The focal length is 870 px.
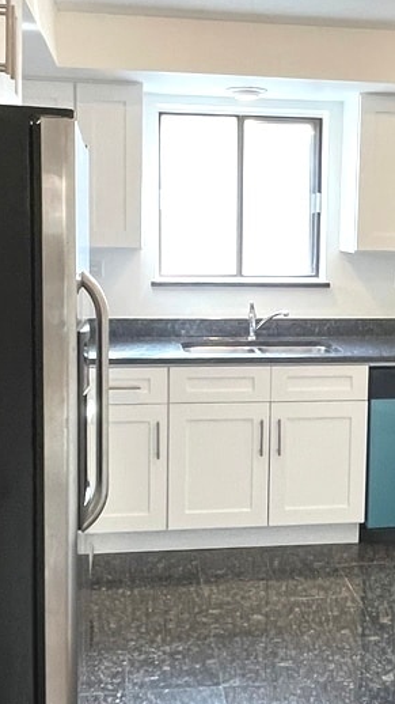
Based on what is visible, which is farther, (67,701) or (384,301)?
(384,301)

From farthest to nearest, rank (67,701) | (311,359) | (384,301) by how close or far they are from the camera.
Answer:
(384,301)
(311,359)
(67,701)

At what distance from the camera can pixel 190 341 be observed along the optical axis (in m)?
4.37

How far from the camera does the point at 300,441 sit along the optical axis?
12.9ft

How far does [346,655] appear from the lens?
3039 millimetres

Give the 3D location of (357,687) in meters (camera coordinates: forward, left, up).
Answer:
(2.84, -0.52, -1.08)

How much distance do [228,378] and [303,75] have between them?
53.4 inches

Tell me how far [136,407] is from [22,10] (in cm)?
178

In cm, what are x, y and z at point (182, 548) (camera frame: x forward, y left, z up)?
(404, 6, -89)

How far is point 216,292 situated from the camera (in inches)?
176

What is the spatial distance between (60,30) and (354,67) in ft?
4.09

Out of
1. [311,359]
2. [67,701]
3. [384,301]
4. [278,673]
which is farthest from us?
[384,301]

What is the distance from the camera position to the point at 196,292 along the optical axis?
4460 mm

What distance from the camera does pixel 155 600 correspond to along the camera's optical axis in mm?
3520

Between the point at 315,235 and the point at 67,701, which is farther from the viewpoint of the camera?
the point at 315,235

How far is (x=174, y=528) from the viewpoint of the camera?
3.93 meters

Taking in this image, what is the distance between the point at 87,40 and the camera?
3.59 m

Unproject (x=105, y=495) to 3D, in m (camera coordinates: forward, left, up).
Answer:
(1.91, 0.19, -0.31)

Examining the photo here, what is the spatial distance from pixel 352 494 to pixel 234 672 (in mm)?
1260

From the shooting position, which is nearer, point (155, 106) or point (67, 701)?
point (67, 701)

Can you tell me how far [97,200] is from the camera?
159 inches

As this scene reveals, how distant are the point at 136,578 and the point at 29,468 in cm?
213

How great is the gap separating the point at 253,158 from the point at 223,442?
1.53 m
